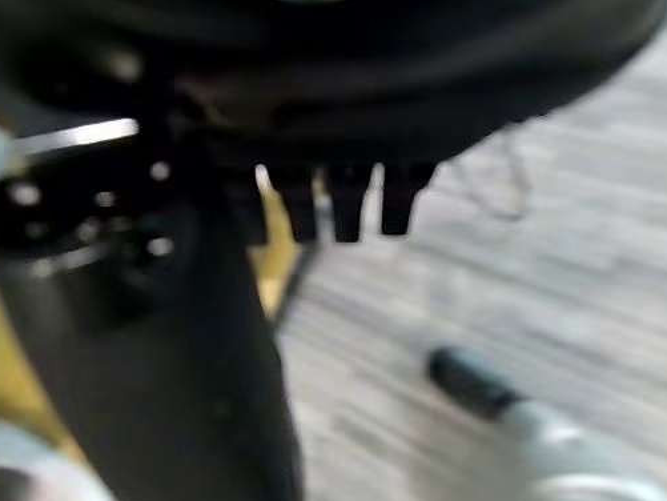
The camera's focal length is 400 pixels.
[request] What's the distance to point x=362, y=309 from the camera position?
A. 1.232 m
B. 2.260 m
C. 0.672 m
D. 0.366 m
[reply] C
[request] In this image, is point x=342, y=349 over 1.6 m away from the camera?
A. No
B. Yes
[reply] A
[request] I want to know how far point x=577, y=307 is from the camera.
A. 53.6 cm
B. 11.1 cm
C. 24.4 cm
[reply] A
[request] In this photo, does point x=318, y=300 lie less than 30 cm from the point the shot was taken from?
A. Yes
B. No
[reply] B
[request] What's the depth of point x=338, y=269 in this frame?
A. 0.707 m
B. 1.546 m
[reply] A
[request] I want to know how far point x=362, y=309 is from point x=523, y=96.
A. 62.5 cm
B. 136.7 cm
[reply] A
